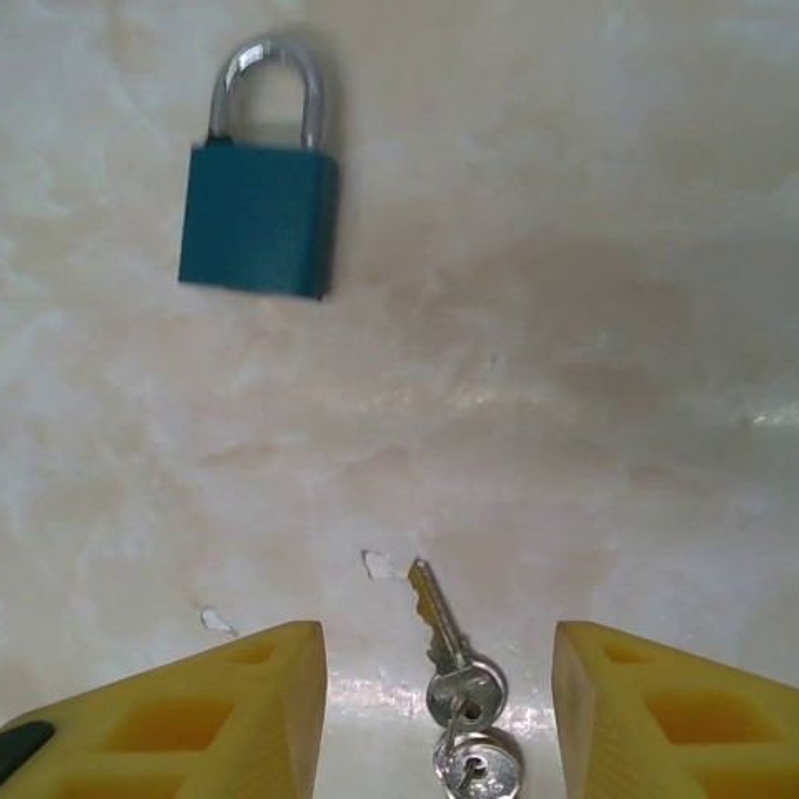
Query: Hey, how would you shift the marble at pixel x=628, y=367 so it ends up where the dark padlock at pixel x=262, y=203 is? Use the camera's left/right, up/down and forward/back. Roughly is fine.
Result: 8 centimetres to the left, 4 centimetres up and 1 centimetre forward.
Query: From the camera's view, compared with the silver key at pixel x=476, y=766, is the dark padlock right or left?
Result: Left.
Query: Would the fingertips overshoot the silver key if the gripper advanced 6 centimetres?
Result: Yep.
Query: The silver key won't move. To reach it, does the dark padlock go up or down in the image?
Result: Down.
